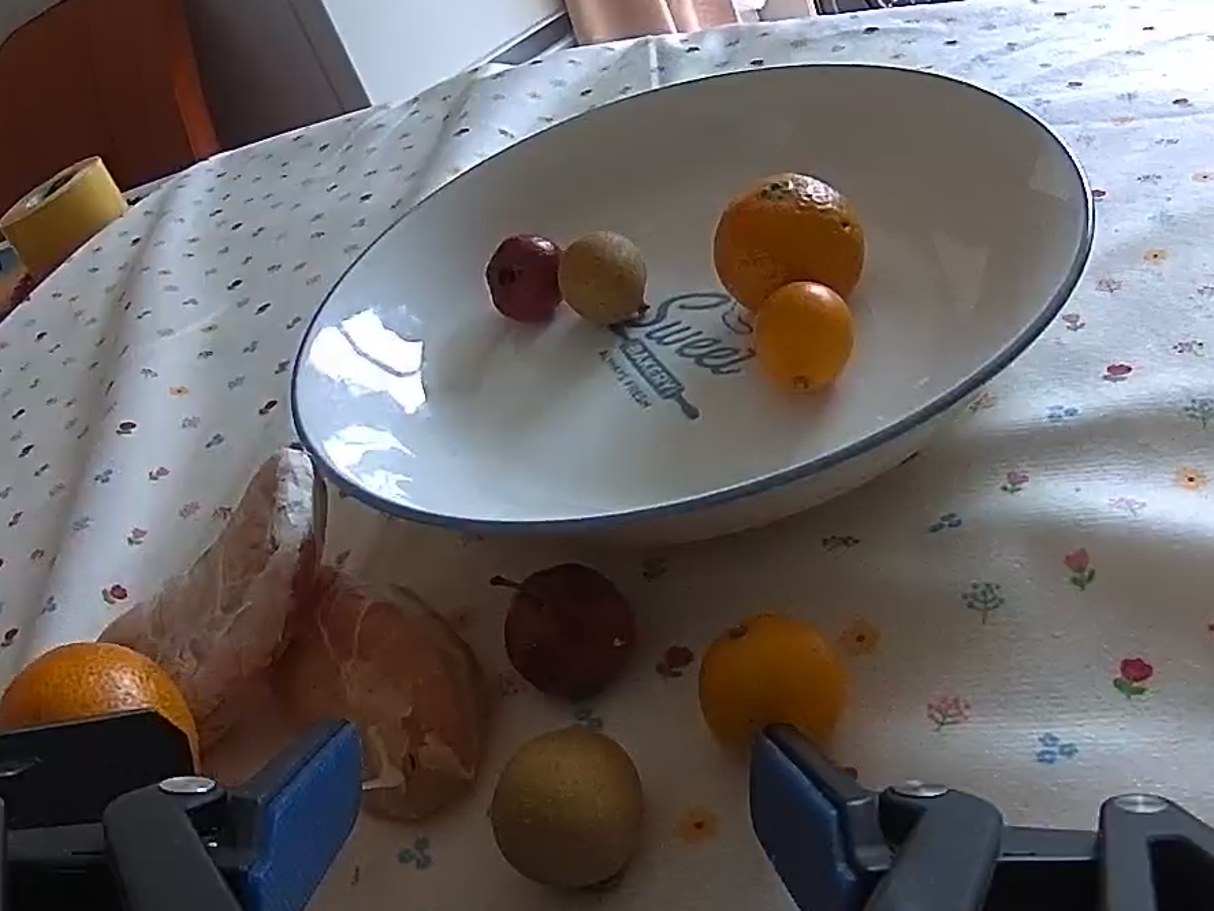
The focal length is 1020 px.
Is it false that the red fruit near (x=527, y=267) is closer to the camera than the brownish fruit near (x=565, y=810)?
yes

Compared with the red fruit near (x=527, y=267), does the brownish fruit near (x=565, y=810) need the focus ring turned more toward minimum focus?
yes

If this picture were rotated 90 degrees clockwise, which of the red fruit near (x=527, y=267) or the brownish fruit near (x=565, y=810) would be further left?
the brownish fruit

